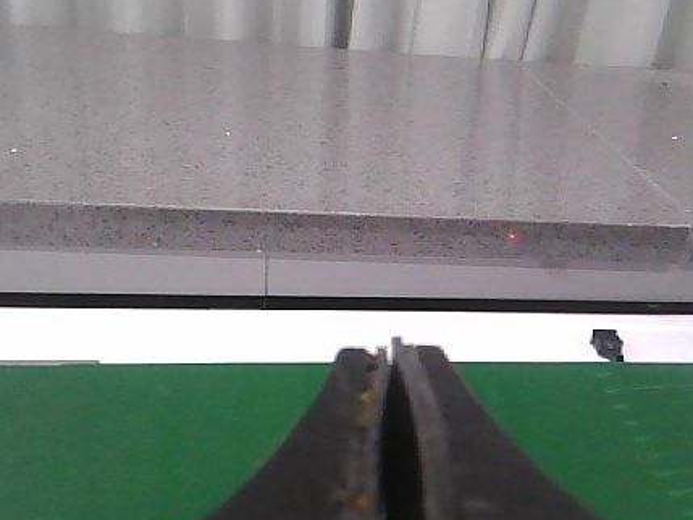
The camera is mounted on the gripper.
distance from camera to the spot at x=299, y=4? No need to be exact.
1.19 meters

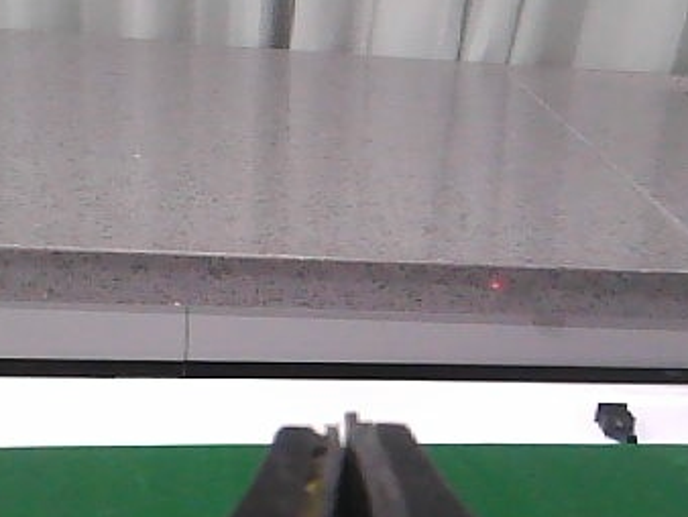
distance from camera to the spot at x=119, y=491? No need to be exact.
0.47 meters

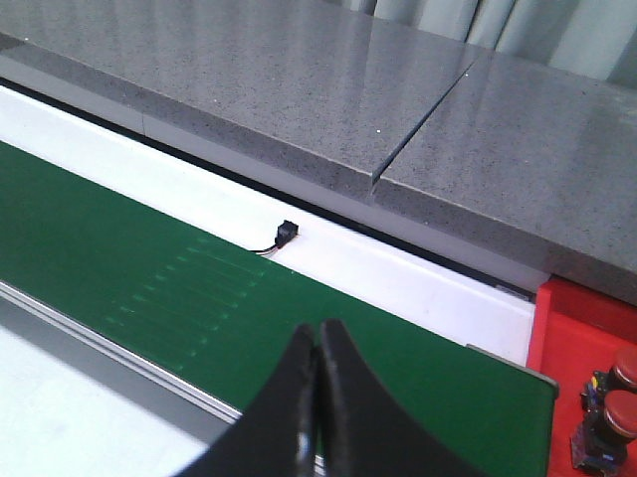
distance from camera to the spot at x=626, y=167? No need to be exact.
0.67 meters

